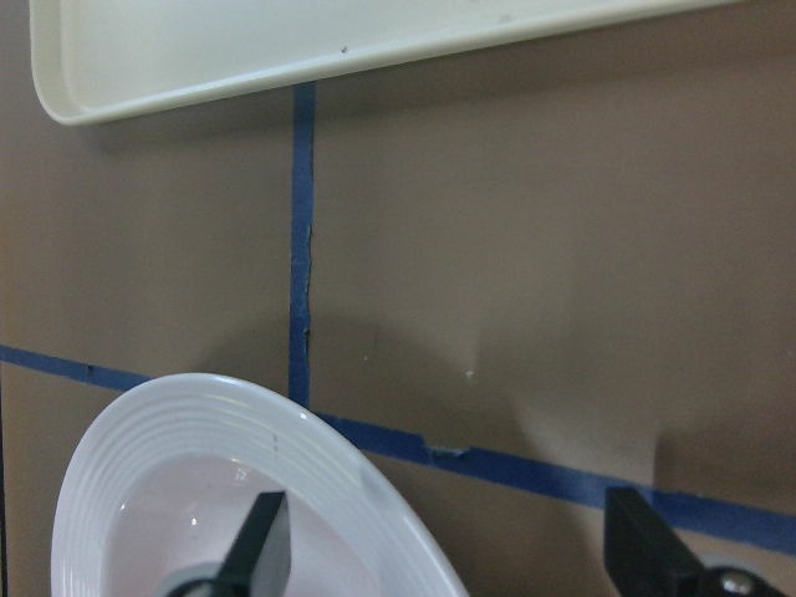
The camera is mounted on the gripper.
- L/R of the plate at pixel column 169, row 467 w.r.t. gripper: left
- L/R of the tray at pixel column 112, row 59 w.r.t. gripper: left
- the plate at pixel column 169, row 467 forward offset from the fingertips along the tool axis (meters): 0.06
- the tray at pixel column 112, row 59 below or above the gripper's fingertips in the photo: above
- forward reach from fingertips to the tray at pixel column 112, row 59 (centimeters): 13
